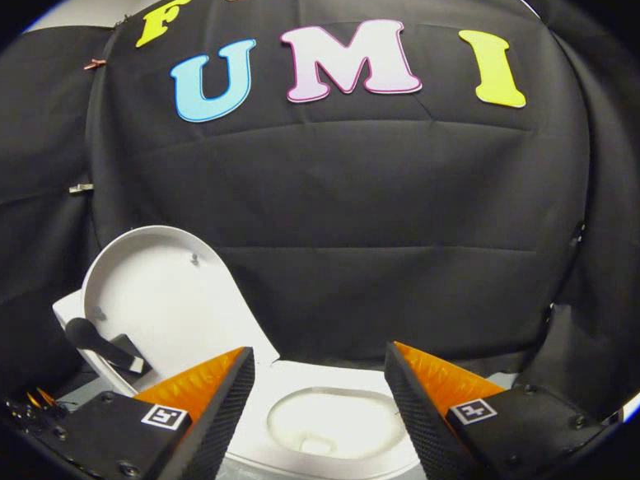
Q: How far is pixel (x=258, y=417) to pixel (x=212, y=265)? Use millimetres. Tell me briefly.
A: Straight-line distance, pixel (x=258, y=417) to pixel (x=212, y=265): 372 mm.
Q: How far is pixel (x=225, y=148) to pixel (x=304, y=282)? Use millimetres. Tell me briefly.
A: Straight-line distance, pixel (x=225, y=148) to pixel (x=304, y=282): 521 mm.
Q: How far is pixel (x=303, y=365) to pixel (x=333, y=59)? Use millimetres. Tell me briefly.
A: Straight-line distance, pixel (x=303, y=365) to pixel (x=333, y=59): 886 mm.
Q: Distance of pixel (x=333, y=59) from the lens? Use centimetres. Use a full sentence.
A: Pixel (x=333, y=59) sits 58.2 cm from the camera.
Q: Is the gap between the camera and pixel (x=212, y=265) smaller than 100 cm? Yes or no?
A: Yes.
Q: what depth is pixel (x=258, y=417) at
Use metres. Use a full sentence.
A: Pixel (x=258, y=417) sits 0.406 m from the camera.
